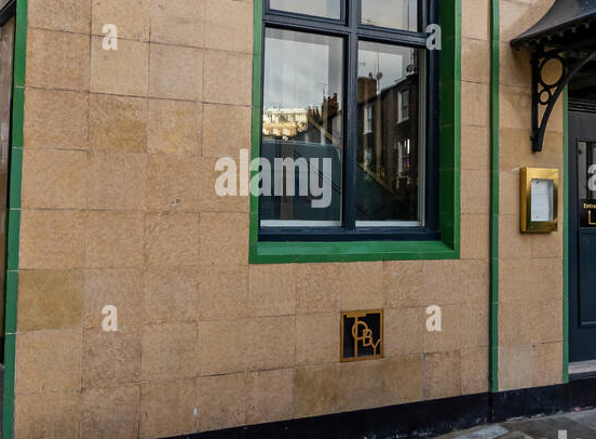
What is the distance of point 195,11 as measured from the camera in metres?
4.68

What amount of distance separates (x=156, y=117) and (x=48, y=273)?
1371 millimetres

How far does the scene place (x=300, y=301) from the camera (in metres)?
4.96

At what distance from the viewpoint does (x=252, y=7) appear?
4888 mm

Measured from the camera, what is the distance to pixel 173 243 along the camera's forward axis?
453 cm

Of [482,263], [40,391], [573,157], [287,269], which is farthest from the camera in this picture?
[573,157]

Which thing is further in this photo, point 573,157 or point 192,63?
point 573,157

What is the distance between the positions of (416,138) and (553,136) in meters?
1.46

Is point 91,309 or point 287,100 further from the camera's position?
point 287,100

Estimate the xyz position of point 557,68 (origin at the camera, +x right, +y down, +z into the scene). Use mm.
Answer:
(2652, -1546, 6395)

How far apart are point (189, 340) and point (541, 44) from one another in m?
4.38

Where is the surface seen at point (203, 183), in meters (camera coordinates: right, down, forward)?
(-0.74, -0.28, 4.65)

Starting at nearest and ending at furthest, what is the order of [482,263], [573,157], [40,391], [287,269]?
[40,391]
[287,269]
[482,263]
[573,157]

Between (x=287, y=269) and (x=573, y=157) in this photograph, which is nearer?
(x=287, y=269)

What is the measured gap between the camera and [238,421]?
4.70m

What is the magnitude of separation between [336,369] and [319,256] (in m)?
0.96

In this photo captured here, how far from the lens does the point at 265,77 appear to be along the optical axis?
529 cm

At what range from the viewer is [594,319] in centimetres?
691

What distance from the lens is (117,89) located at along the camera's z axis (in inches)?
173

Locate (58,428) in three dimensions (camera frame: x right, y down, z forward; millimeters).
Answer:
(-1662, 1445, 4099)

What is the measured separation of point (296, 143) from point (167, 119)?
126 cm

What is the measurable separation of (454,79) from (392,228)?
153 cm

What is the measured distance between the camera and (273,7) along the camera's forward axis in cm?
530
